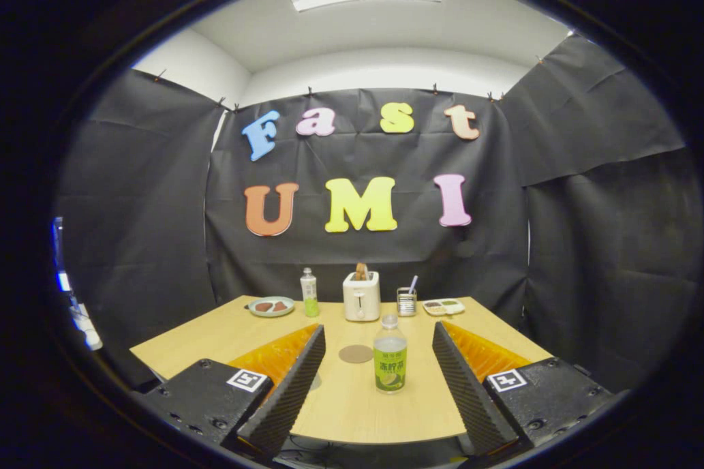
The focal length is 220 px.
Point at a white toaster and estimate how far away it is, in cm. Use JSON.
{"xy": [361, 296], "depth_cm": 72.3}
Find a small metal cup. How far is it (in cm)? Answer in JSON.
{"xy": [406, 302], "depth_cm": 79.3}
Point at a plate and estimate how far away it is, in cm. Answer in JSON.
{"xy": [271, 306], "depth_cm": 81.3}
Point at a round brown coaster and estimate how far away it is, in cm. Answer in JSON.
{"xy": [356, 354], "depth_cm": 50.8}
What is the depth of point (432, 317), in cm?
75.2
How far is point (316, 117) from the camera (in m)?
1.078
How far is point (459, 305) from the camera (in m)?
0.797
